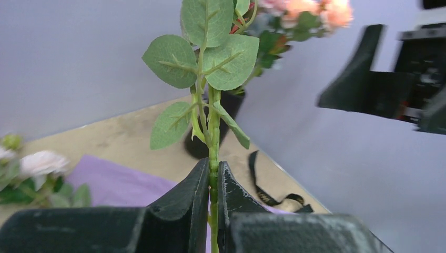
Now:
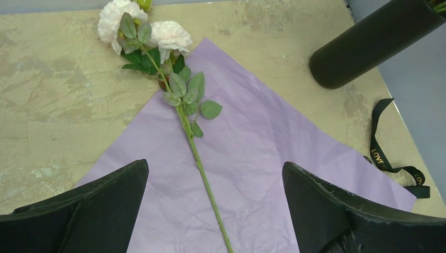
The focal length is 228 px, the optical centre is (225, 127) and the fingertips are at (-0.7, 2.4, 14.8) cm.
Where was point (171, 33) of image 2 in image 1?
[42, 161]
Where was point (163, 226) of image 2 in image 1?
out of view
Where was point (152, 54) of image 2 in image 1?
[27, 184]
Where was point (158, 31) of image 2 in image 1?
[28, 163]
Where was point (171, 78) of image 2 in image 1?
[52, 199]
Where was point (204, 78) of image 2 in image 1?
[89, 188]
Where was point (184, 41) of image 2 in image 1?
[60, 164]
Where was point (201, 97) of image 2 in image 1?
[90, 204]
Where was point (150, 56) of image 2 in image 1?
[22, 188]
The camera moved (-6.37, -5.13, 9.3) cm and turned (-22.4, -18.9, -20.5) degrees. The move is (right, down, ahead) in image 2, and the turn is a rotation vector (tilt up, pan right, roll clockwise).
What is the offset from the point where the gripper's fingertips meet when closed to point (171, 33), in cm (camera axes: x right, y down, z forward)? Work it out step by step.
Match in image 1: (42, 161)
Lens distortion: small, but there's too little parallax to triangulate reliably
Depth ≈ 33.4 cm
Right of the camera = (x - centre x) × depth / focal length = (171 - 225) × 33.4 / 228 = -7.9 cm
Down from the camera = (y - centre y) × depth / focal length = (33 - 127) × 33.4 / 228 = -13.8 cm
From the fingertips = (right, down, depth) - fingertips = (-7.9, -13.8, 33.4) - (-0.7, 2.4, 14.8) = (-7.2, -16.2, 18.6) cm
Would the fingertips close on that exact spot? no
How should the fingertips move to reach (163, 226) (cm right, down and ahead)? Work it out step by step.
Match in image 1: out of view, so can't triangulate
Depth ≈ 31.5 cm
Right of the camera ≈ -8.7 cm
Down from the camera ≈ 13.9 cm
From the fingertips = (right, down, depth) - fingertips = (-8.7, 13.9, 31.5) - (-0.7, 2.4, 14.8) = (-8.0, 11.5, 16.7) cm
Would the fingertips close on that exact spot? no
